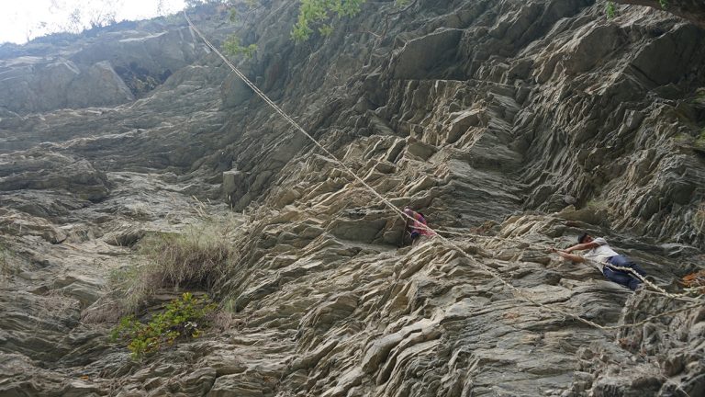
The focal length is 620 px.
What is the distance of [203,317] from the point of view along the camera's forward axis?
40.5 feet

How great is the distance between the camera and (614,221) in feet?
38.3

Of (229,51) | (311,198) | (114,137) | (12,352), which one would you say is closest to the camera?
(12,352)

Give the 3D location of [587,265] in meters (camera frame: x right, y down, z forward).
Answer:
(3.46, 0.98, 9.08)

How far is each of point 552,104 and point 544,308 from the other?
9.75m

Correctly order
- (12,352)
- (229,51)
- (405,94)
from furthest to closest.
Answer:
1. (229,51)
2. (405,94)
3. (12,352)

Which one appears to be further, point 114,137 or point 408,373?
point 114,137

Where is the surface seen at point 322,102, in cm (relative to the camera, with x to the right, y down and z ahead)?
(-131, -420, 2703)

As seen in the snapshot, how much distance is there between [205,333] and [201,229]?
406 cm

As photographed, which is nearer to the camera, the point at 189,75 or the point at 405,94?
the point at 405,94

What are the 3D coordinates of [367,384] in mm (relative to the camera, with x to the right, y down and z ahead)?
(195, 2392, 7941)

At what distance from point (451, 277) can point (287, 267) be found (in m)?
4.84

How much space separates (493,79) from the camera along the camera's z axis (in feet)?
64.4

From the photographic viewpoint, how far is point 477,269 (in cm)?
938

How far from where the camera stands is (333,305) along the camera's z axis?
10.5m

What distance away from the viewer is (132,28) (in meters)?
59.4

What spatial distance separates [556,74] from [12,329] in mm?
14468

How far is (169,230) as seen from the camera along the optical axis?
18.7m

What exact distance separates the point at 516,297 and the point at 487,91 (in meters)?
11.0

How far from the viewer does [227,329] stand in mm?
11633

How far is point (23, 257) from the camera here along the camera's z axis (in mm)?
15164

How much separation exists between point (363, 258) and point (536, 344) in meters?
5.82

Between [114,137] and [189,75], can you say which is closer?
[114,137]
